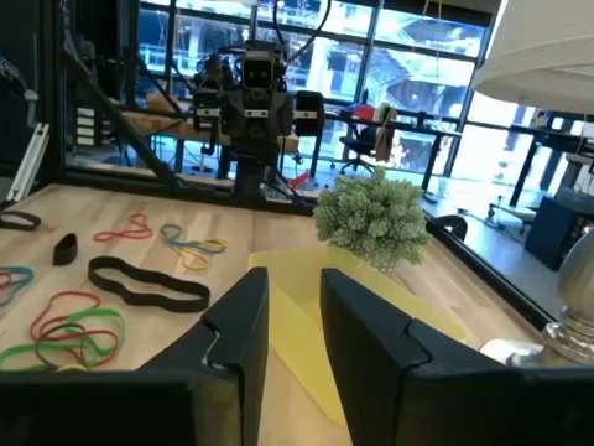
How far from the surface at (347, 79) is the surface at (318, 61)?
approx. 37.6 cm
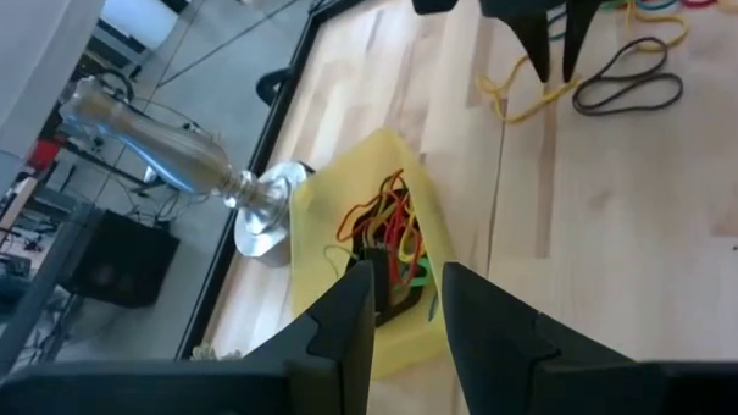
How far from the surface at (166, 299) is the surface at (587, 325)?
approx. 263.5 cm
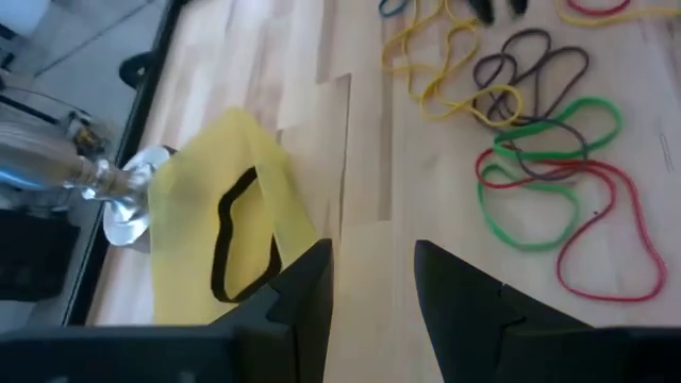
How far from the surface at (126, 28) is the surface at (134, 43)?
approx. 38.7 cm
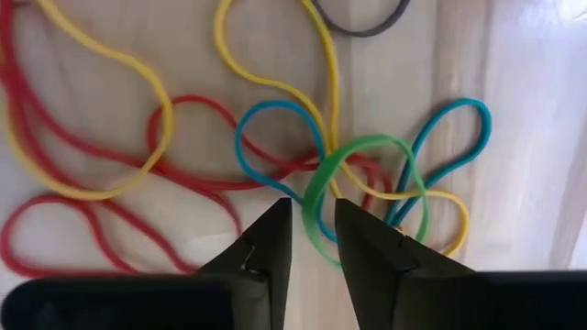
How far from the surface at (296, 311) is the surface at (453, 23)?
approx. 13.6 cm
